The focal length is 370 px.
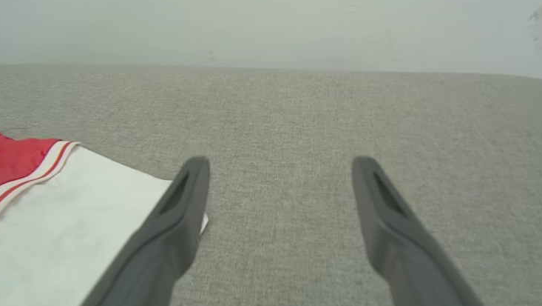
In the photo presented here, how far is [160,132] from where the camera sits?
287mm

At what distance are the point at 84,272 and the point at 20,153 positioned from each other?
0.13 metres

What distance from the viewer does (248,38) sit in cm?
54.0

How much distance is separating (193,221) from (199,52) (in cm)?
51.3

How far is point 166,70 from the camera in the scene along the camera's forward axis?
400mm

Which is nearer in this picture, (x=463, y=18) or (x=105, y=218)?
(x=105, y=218)

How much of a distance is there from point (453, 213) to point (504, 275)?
4.4cm

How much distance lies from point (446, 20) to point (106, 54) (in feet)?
1.70

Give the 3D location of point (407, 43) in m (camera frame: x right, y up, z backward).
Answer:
(0.198, 0.159, -0.516)

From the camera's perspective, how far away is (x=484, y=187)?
23.7 cm

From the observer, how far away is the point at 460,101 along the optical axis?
32.8 centimetres

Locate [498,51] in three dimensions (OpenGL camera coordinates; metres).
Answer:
(0.328, 0.146, -0.506)

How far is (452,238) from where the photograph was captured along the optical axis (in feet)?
0.68

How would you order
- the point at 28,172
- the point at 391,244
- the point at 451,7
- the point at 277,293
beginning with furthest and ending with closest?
the point at 451,7
the point at 28,172
the point at 277,293
the point at 391,244

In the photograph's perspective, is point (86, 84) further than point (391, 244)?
Yes

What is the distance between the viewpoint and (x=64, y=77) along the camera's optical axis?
38.8 centimetres

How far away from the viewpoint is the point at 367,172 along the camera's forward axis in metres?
0.10

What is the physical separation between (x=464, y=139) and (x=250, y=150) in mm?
167

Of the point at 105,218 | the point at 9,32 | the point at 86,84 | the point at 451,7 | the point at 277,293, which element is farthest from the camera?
the point at 9,32

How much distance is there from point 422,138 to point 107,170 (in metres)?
0.23

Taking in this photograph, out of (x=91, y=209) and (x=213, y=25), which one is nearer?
(x=91, y=209)

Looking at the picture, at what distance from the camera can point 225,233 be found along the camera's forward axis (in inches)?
8.23

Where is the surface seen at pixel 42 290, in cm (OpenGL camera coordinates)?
(-11.5, -6.9, -18.2)
